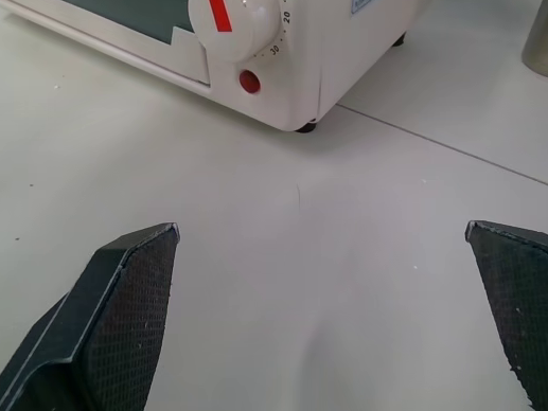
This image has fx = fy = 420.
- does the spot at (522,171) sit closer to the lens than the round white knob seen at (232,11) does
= no
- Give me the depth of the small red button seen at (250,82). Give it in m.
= 0.210
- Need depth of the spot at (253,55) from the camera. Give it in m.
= 0.188
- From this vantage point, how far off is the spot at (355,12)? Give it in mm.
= 210
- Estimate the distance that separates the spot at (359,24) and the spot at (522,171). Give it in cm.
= 11.8
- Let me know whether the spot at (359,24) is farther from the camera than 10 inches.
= no
